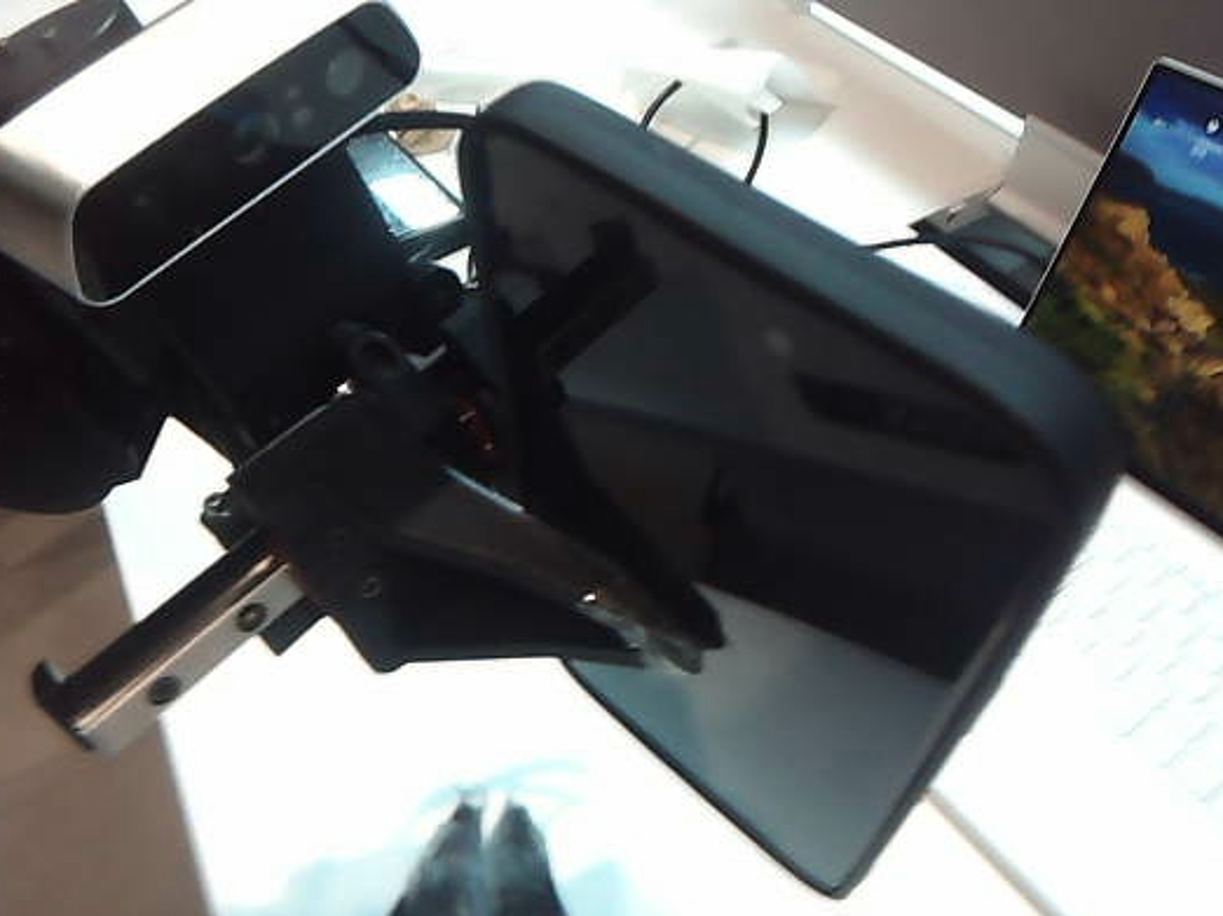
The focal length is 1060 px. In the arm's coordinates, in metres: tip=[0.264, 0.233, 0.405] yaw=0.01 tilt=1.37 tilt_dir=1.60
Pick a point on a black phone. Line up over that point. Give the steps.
Black phone: at (804, 530)
Spot straight below the gripper: below the image
Offset right in the image ≈ 0.034 m
Offset up in the image ≈ 0.041 m
Image right, in the arm's axes = (cos(yaw), sin(yaw)) = (cos(0.01), sin(0.01)) = (1.000, 0.010)
Image up, in the arm's axes = (-sin(yaw), cos(yaw)) = (-0.010, 1.000)
Move = offset right × image right + offset up × image up = 0.034 × (1.000, 0.010) + 0.041 × (-0.010, 1.000) = (0.034, 0.041) m
Target = tip + move = (0.264, 0.233) + (0.034, 0.041) = (0.298, 0.274) m
Length of the move = √(0.034² + 0.041²) = 0.053 m
Lined up before moving (within 0.02 m)? 0.053 ≥ 0.02, so no
